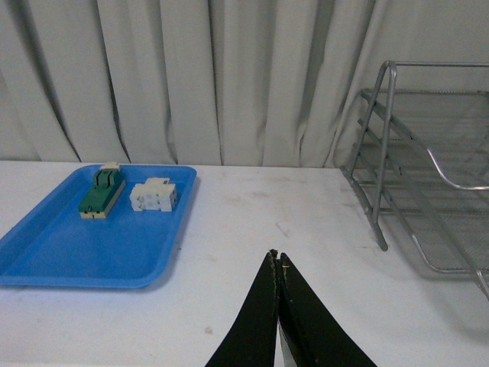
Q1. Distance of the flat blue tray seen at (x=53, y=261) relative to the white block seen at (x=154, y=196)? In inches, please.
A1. Around 7in

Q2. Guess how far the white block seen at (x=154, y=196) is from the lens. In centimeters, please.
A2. Around 54cm

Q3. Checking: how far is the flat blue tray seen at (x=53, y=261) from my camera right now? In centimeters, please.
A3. Around 46cm

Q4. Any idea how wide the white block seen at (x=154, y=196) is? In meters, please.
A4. Around 0.08m

